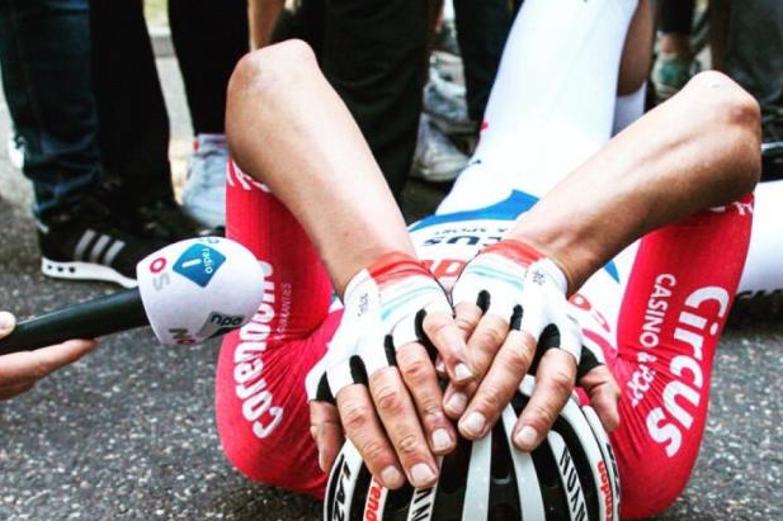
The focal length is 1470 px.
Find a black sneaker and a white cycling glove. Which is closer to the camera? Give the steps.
Black sneaker: pixel (92, 246), depth ≈ 211.0 cm
White cycling glove: pixel (526, 298), depth ≈ 113.4 cm
Depths: 113.4 < 211.0
Closer: white cycling glove
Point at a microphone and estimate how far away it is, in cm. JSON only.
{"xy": [159, 302], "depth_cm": 112.8}
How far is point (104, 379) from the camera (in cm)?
183.8
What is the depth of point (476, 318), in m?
1.111
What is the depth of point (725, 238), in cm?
141.8
